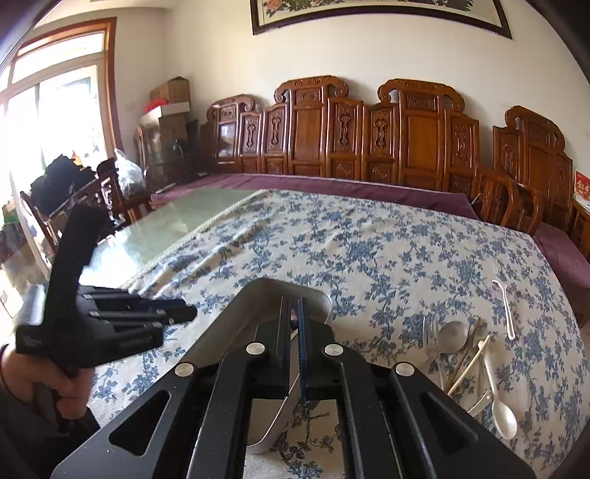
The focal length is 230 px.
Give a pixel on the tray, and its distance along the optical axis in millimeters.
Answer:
(221, 332), 264 millimeters

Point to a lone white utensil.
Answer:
(507, 313)

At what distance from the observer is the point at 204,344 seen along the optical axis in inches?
9.24

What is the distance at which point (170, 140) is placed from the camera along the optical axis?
159.4 cm

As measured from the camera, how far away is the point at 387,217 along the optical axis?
22.13 inches

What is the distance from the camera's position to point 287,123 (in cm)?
136.2

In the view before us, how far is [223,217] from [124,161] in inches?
65.08

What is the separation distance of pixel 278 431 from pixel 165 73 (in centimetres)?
289.5

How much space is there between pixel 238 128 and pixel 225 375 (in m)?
1.827

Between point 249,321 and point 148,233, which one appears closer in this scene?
point 249,321

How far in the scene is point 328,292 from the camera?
35.7 cm

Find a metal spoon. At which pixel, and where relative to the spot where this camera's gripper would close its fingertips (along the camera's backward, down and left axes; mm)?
(448, 341), offset (-102, 86, -204)

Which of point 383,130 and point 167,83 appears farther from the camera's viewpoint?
point 167,83

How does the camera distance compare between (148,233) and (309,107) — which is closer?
(148,233)

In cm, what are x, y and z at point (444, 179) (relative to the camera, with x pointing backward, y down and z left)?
(-101.5, -38.5, -83.2)

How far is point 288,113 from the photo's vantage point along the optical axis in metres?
1.335

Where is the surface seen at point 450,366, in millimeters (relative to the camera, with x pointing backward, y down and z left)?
(-208, 150, -200)

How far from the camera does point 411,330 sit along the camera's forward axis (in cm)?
27.1

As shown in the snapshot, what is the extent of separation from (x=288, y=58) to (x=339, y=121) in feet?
2.056

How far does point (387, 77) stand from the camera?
3.211ft
